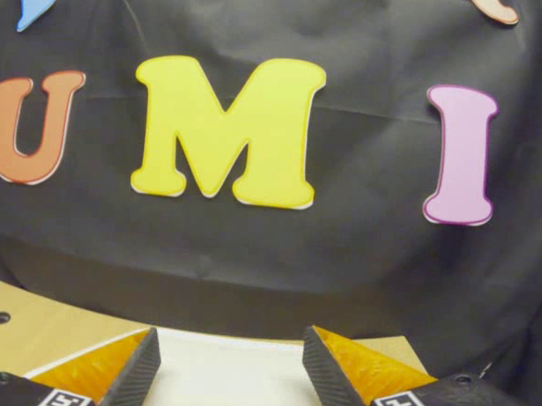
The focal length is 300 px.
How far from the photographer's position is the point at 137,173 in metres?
0.534

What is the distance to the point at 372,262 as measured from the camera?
0.556 meters

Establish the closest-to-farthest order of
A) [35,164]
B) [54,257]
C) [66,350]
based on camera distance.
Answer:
[66,350] → [35,164] → [54,257]

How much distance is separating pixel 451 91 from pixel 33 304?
3.691 ft

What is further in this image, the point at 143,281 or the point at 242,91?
the point at 143,281

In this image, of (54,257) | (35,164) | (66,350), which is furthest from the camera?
(54,257)

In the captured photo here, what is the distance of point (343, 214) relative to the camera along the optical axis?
0.542 metres

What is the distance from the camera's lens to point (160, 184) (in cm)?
53.9

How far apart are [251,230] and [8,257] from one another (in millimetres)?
694

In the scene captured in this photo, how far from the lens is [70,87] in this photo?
1.612 feet

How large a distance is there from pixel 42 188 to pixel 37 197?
0.103ft

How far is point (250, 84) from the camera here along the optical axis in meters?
0.495

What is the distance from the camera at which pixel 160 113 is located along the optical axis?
506 mm

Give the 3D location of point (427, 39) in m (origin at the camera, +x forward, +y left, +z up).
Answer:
(0.452, -0.334, 0.378)

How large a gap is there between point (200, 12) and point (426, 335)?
99.3cm

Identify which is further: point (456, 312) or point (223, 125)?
point (456, 312)

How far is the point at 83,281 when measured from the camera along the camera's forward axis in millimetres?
585

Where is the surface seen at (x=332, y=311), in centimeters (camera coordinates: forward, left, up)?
(59.8, -14.1, -26.8)

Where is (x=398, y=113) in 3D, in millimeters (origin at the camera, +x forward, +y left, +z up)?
(495, -244, 190)

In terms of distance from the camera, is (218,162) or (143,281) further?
(143,281)

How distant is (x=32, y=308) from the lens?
52.0 centimetres

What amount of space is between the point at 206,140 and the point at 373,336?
2.101 ft

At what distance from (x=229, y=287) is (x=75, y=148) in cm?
47.8
